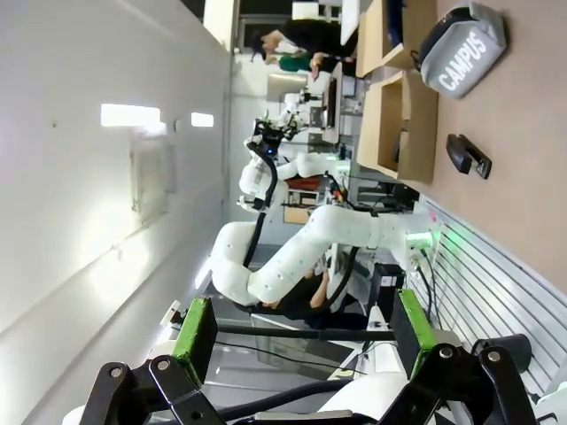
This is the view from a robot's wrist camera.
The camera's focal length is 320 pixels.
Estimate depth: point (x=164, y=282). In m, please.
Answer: approx. 3.333 metres
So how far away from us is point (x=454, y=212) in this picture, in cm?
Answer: approx. 56.0 centimetres
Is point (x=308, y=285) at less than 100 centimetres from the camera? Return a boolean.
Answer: false
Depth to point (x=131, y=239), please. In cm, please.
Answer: approx. 263.6 centimetres
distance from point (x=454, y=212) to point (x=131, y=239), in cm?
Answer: approx. 266.6 centimetres
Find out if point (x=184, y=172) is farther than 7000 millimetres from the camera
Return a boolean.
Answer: false
